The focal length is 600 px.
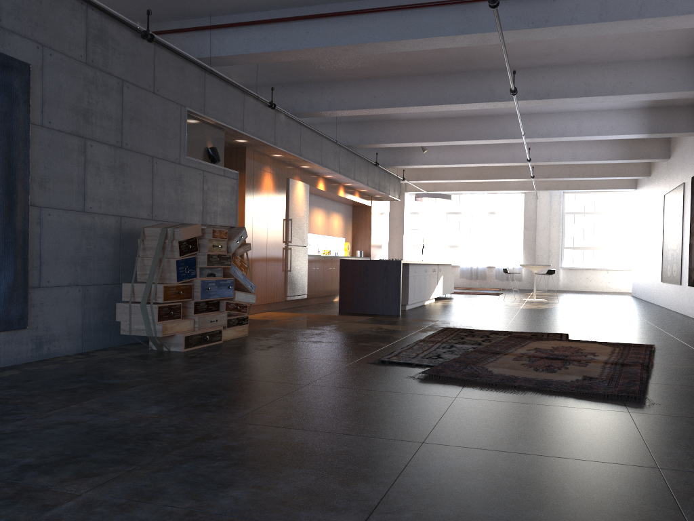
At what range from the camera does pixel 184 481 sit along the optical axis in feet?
8.06

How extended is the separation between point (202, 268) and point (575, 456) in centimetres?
456

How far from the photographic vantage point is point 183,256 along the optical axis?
6074mm

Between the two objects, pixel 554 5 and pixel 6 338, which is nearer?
pixel 6 338

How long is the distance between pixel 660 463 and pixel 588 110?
1019 cm

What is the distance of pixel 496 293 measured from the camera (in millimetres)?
19240

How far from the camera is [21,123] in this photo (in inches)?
195

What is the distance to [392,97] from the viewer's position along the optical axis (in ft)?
32.5

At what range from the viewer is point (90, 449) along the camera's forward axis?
9.33 ft

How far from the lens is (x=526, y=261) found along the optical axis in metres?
23.2

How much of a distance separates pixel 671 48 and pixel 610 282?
15315mm

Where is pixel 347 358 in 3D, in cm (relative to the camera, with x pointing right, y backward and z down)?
(-24, -568, 80)

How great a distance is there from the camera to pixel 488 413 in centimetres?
370

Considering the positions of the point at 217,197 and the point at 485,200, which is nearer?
the point at 217,197

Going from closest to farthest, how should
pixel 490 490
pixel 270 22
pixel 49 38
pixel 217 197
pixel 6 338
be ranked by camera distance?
pixel 490 490
pixel 6 338
pixel 49 38
pixel 270 22
pixel 217 197

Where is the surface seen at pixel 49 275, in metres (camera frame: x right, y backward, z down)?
(-2.85, -5.31, 0.01)

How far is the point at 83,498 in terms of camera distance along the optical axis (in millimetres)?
2262

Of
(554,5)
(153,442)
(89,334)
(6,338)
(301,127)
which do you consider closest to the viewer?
(153,442)

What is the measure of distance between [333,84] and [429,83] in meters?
1.65

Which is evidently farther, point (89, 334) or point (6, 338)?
point (89, 334)

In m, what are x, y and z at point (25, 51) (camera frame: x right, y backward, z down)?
(-2.90, -5.00, -1.85)

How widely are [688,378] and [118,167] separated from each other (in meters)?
5.68

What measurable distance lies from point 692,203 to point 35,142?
11.1 meters
